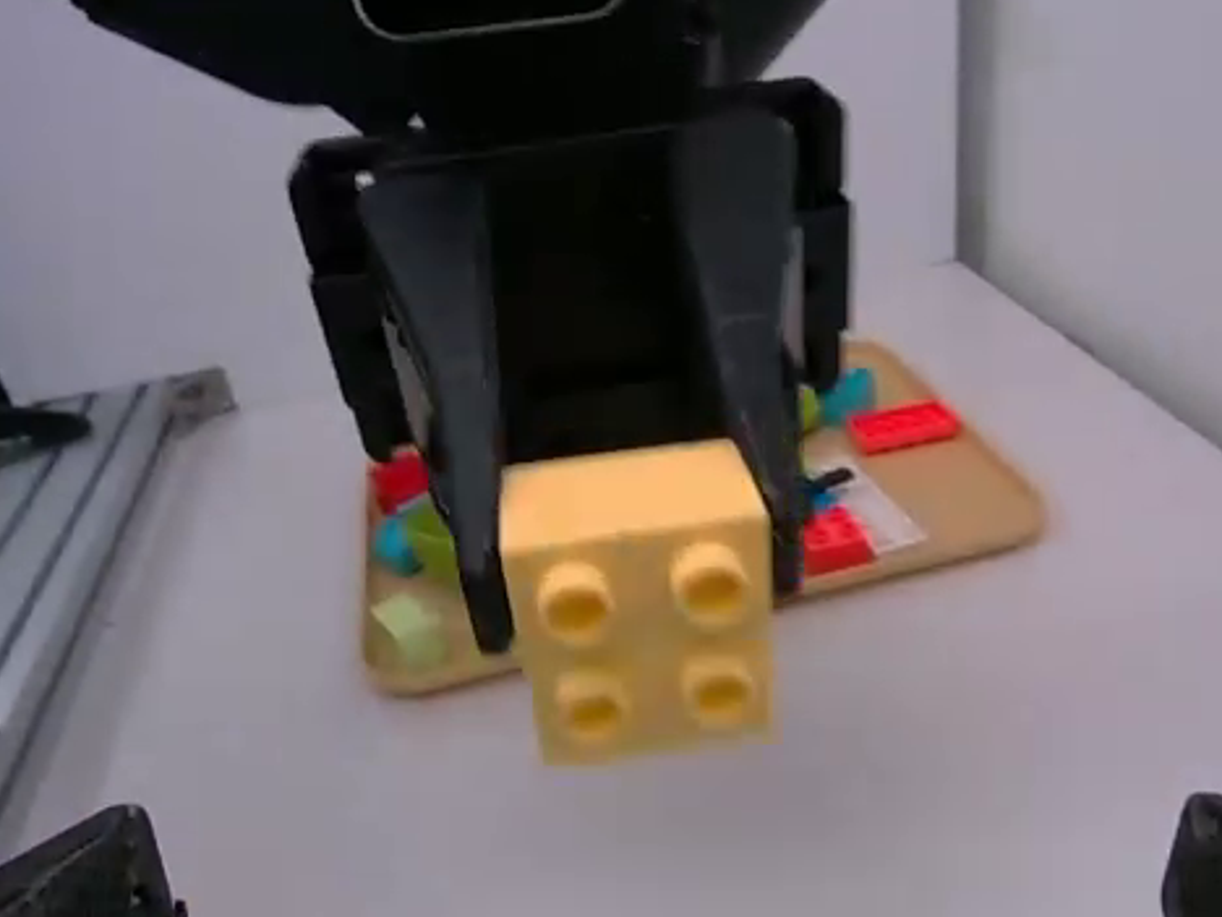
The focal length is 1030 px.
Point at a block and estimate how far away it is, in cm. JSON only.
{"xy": [638, 563], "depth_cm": 11.6}
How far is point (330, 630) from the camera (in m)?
0.565
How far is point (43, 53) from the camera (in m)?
0.699
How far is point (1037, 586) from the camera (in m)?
0.520
